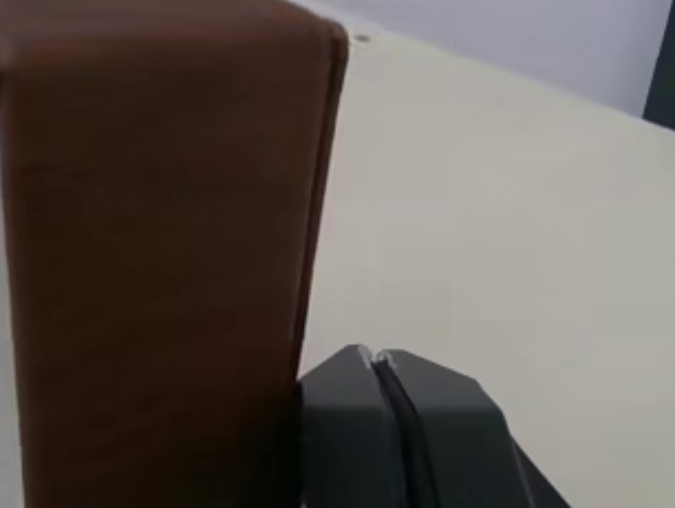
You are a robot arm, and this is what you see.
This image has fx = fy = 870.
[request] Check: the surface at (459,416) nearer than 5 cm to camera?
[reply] no
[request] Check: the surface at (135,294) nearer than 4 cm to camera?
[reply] no
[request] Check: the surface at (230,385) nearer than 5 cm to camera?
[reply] no
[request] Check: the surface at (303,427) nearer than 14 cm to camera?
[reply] yes
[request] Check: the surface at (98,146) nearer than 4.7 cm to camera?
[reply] no
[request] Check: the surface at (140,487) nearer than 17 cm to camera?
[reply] yes
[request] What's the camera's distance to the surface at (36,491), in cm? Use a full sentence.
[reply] The photo places the surface at (36,491) at a depth of 7.4 cm.
